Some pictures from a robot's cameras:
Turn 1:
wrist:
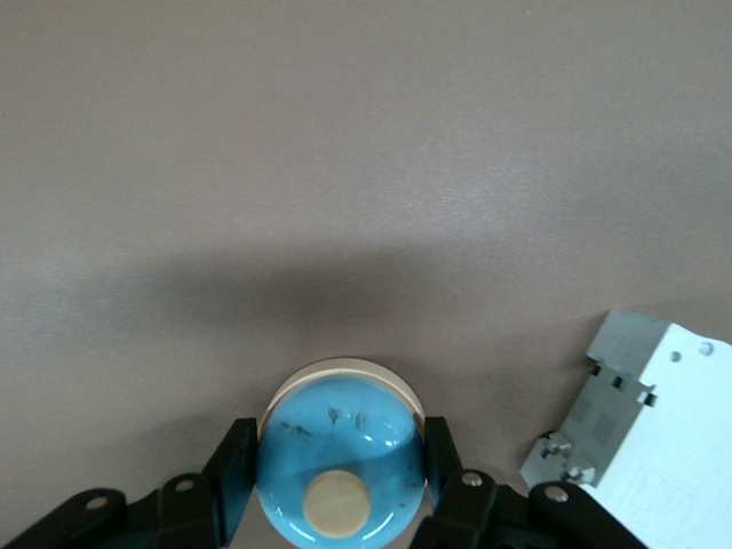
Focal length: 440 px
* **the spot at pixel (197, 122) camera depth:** 16cm
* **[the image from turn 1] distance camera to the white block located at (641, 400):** 14cm
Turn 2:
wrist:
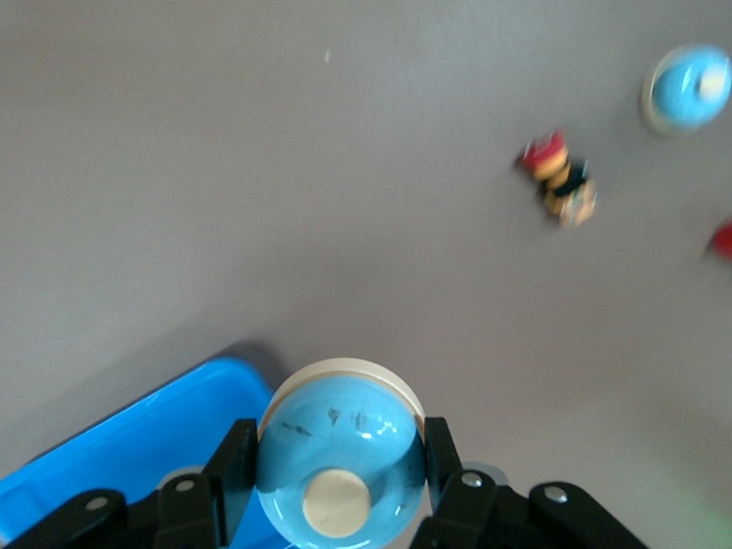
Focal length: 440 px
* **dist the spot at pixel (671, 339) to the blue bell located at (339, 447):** 46cm
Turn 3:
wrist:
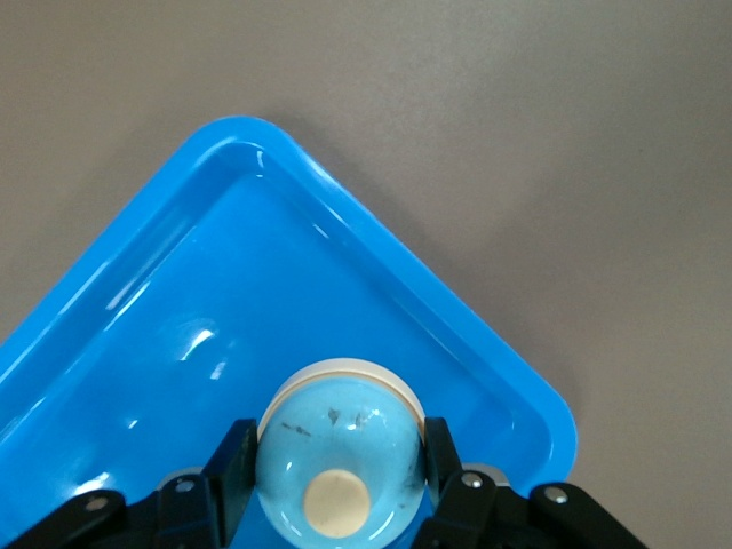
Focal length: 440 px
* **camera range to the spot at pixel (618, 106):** 25cm
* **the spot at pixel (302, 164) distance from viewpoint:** 22cm
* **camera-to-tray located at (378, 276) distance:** 25cm
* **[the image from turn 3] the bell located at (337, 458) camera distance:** 13cm
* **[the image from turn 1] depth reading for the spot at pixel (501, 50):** 16cm
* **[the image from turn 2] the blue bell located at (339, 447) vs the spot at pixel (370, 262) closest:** the blue bell located at (339, 447)
